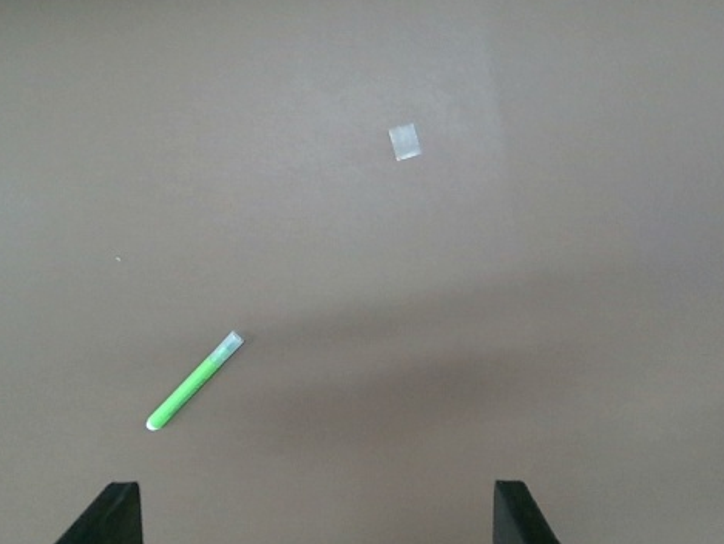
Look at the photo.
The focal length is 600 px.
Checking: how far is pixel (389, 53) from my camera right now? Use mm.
About 557 mm.
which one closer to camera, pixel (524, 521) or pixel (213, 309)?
Pixel (524, 521).
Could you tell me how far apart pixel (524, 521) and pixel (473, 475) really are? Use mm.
About 506 mm.
